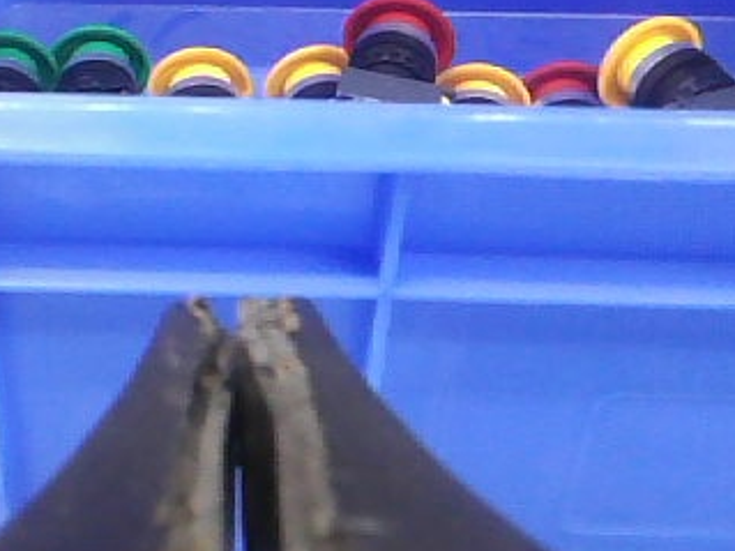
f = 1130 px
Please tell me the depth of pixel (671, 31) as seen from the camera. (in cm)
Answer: approximately 39.4 cm
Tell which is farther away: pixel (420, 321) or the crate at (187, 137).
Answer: pixel (420, 321)
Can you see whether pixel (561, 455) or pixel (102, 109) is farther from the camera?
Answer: pixel (561, 455)
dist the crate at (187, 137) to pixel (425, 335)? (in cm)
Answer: approximately 5.4 cm
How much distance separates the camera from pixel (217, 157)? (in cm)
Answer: approximately 15.0 cm
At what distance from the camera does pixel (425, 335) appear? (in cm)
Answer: approximately 18.3 cm
